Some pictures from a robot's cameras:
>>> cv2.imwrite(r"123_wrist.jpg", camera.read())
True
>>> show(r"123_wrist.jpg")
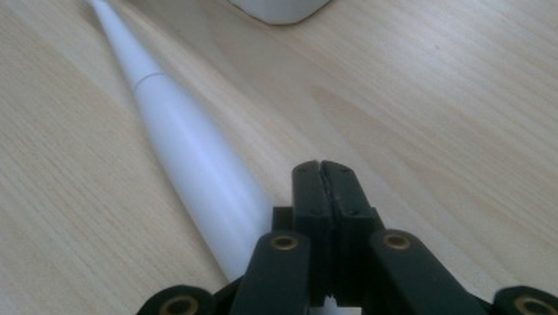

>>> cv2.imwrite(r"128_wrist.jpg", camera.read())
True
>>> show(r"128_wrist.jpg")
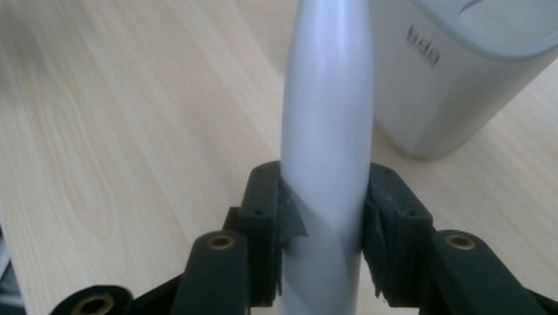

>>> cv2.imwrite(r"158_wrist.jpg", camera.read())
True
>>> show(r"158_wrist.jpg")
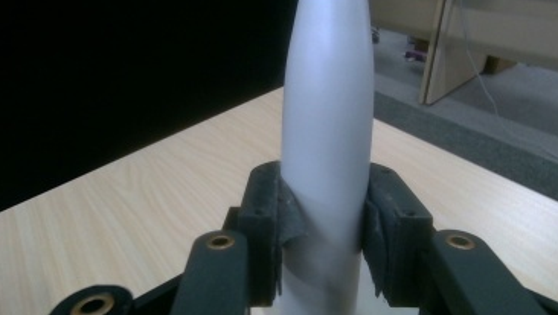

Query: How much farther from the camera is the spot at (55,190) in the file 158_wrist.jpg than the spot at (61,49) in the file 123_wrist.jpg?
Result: 12.3 inches.
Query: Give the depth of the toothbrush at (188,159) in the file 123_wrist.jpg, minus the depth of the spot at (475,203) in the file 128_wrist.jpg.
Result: -4.1 inches.
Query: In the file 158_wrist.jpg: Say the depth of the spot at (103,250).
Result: About 14.7 inches.
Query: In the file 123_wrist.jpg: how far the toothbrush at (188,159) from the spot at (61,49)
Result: About 3.8 inches.
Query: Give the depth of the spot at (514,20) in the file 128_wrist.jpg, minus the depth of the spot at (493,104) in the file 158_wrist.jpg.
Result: -51.2 inches.
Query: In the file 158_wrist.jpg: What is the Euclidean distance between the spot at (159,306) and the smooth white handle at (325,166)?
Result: About 2.0 inches.
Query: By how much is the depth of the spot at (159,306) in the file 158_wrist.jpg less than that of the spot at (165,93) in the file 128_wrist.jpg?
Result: 8.1 inches.
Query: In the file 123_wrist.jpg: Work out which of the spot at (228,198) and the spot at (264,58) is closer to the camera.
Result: The spot at (228,198).
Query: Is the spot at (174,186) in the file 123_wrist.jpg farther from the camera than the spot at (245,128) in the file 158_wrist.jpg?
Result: Nope.
